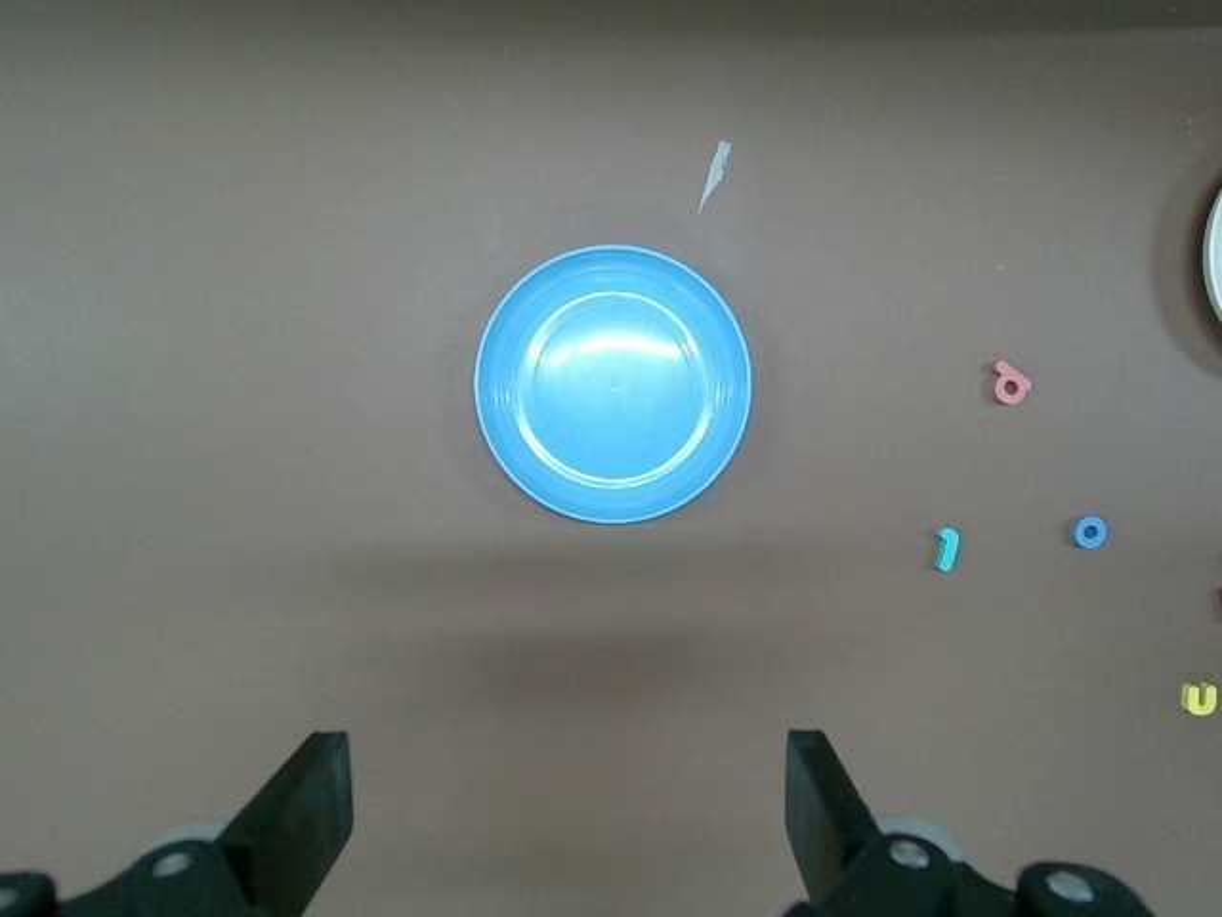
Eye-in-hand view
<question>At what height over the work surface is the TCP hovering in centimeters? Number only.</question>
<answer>39.5</answer>
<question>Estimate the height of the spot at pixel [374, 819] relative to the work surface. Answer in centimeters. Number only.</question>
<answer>0.0</answer>
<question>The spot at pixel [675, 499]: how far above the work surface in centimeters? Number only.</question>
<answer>1.9</answer>
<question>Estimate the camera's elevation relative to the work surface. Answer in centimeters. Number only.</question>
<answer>55.5</answer>
